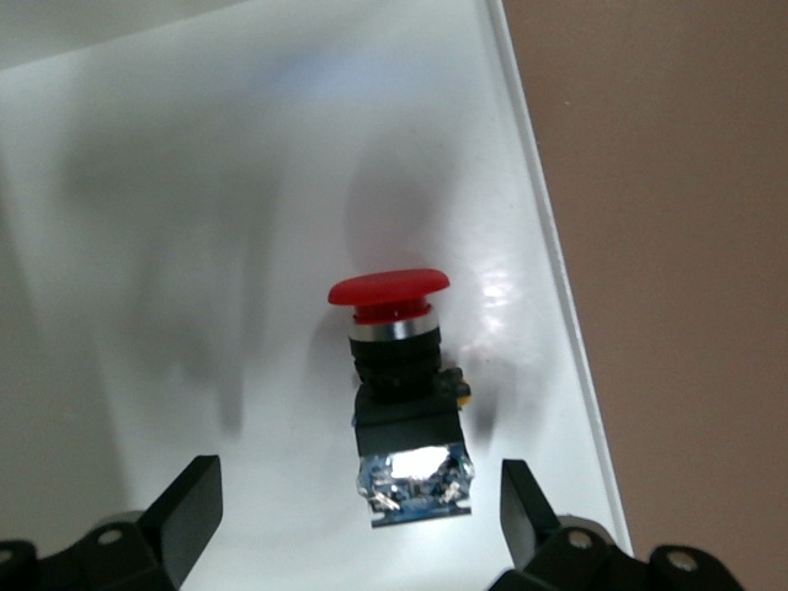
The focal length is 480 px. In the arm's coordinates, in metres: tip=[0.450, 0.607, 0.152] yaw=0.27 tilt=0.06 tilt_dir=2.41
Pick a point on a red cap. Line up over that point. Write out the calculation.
Red cap: pixel (389, 296)
Spot straight below the gripper: (365, 470)
Error right in the picture ≈ 0.010 m
Error up in the picture ≈ 0.062 m
Picture right, in the arm's axes = (cos(yaw), sin(yaw)) = (cos(0.27), sin(0.27)) = (0.964, 0.267)
Picture up, in the arm's axes = (-sin(yaw), cos(yaw)) = (-0.267, 0.964)
Move = error right · picture right + error up · picture up = 0.010 · (0.964, 0.267) + 0.062 · (-0.267, 0.964) = (-0.007, 0.062) m
Goal = tip + move = (0.450, 0.607) + (-0.007, 0.062) = (0.443, 0.669) m
Length of the move = √((-0.007)² + 0.062²) = 0.062 m
Lined up to begin with (within 0.02 m)? 0.062 ≥ 0.02, so no
